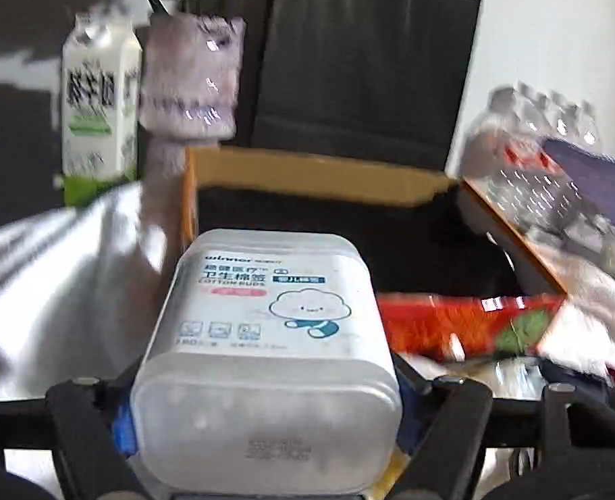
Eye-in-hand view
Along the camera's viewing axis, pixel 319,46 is 0.550m out.
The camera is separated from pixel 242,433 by 0.099m.
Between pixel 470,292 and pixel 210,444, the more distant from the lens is pixel 470,292.
